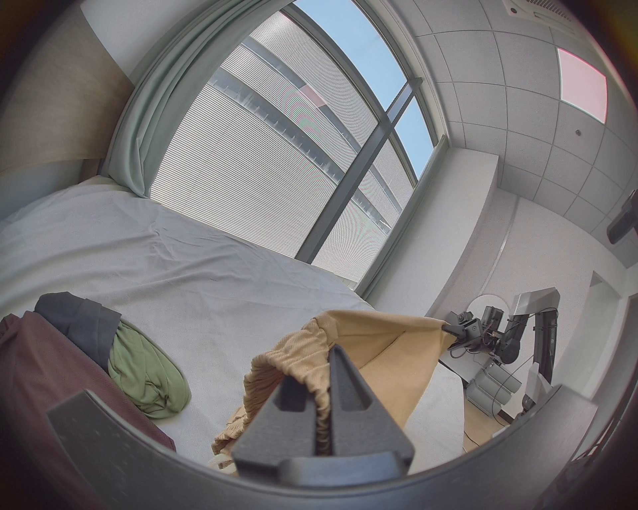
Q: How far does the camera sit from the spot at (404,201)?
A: 2.11 m
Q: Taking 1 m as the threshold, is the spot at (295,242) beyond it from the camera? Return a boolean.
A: True
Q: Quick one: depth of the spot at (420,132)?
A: 1.85 m
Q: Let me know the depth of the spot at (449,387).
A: 0.58 m
